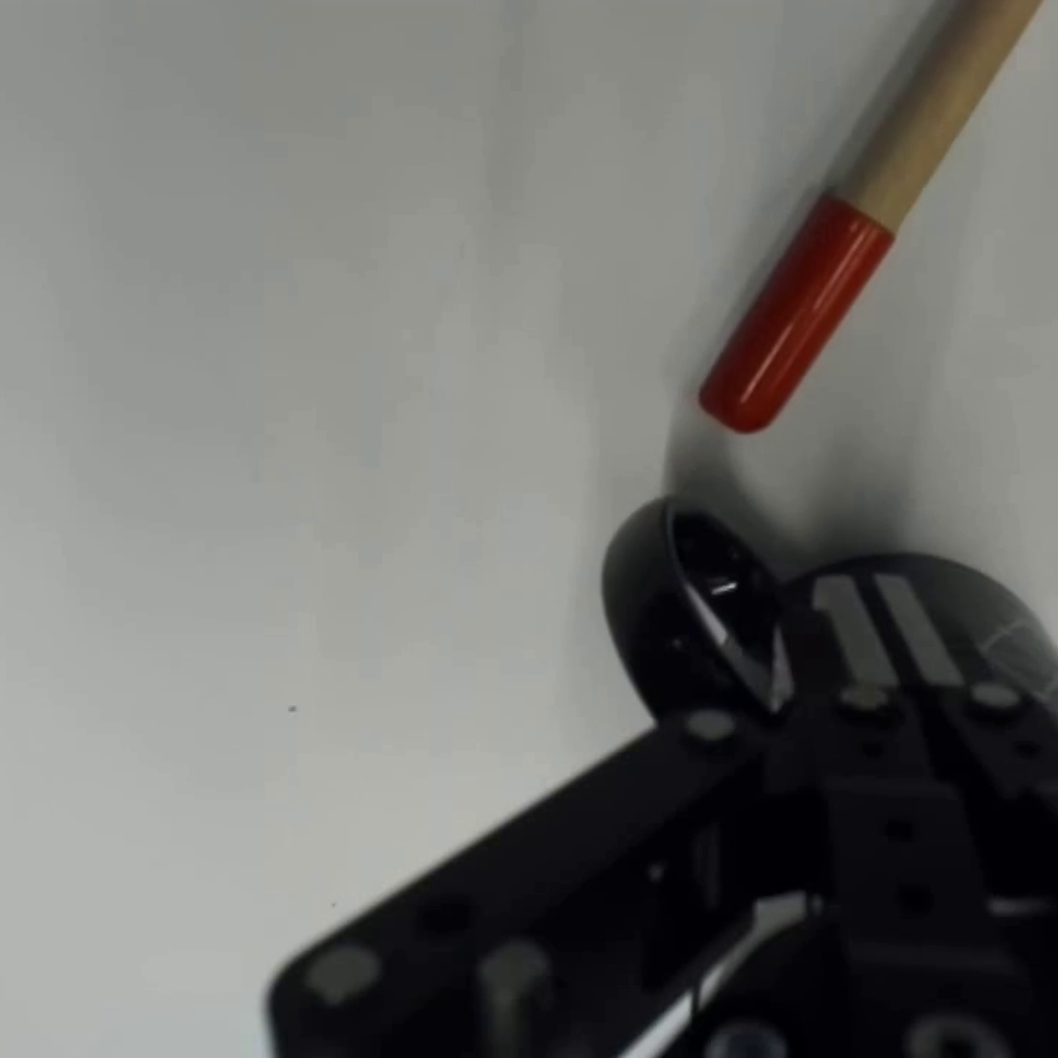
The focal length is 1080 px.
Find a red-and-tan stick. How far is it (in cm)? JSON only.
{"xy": [844, 237], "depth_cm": 20.5}
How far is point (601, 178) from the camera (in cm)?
22.0
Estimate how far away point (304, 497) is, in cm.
24.6
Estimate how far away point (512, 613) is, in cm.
25.1
